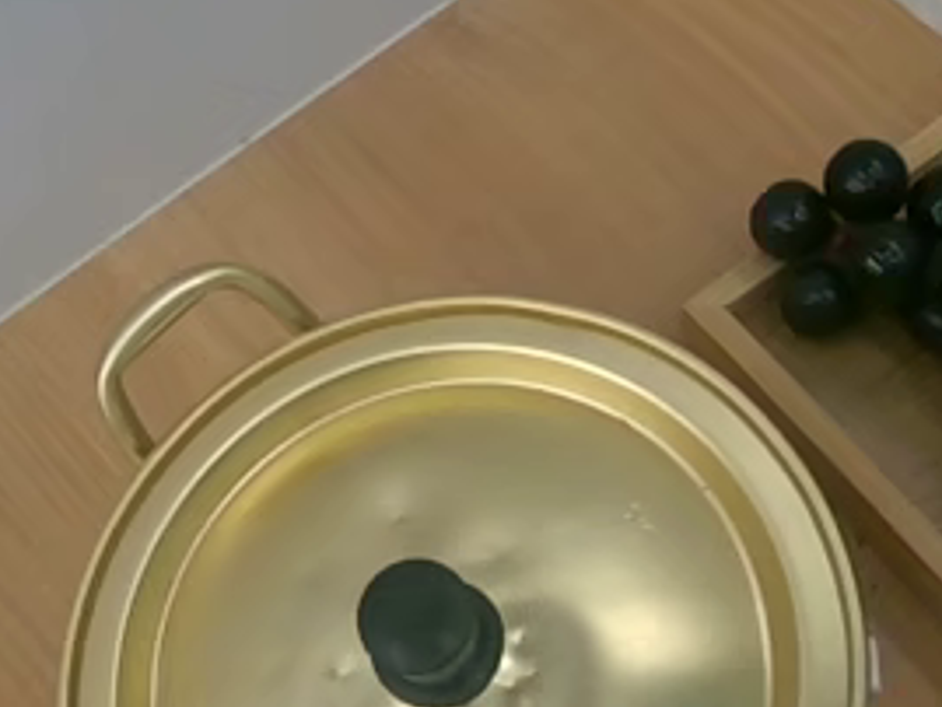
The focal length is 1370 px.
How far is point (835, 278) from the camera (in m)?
0.343
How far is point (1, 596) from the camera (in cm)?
39.5
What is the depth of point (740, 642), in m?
0.278
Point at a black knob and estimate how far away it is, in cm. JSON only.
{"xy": [425, 628], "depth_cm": 26.1}
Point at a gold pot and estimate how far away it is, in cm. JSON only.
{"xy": [614, 628], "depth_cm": 28.1}
